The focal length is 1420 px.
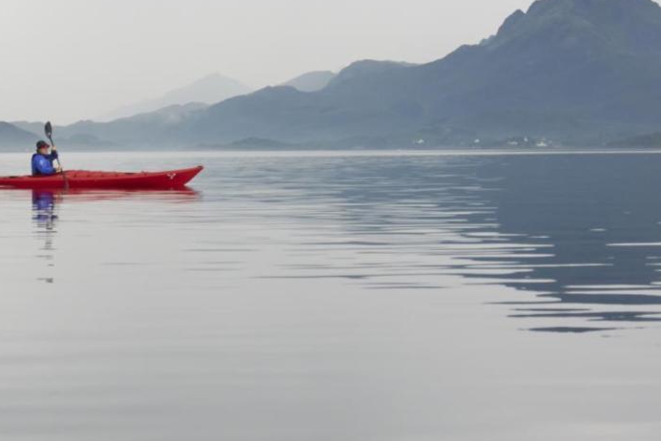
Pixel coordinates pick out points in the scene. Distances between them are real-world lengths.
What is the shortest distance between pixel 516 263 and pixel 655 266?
8.44 ft

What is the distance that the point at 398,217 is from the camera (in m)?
44.6

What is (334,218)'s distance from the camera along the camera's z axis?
44069 mm

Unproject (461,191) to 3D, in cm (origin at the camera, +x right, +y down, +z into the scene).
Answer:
(625, -140, 6872)

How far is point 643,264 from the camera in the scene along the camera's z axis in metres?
27.3

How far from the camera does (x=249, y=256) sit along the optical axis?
96.1 feet

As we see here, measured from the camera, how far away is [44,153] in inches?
2356

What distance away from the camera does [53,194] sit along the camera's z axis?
61.5m

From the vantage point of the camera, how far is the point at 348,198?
60259mm

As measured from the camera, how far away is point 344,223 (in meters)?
41.0

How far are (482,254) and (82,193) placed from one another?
3656cm

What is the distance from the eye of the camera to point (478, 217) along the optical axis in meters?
44.6

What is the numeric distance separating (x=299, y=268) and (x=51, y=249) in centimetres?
725

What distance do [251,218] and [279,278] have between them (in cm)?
1975

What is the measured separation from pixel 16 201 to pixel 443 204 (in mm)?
16544

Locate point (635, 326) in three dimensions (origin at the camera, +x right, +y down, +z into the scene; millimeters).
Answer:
(3811, 1329, 18097)

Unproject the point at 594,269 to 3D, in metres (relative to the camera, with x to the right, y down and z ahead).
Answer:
(4.82, 0.90, 26.39)

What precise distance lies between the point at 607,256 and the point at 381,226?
36.8 feet
